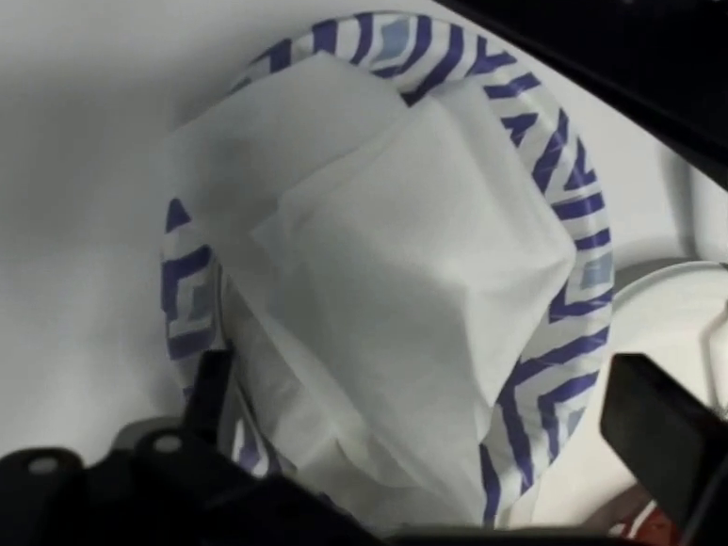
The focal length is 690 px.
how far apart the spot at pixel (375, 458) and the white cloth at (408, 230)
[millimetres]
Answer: 61
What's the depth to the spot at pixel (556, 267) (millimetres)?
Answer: 220
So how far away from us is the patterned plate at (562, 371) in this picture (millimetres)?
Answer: 225
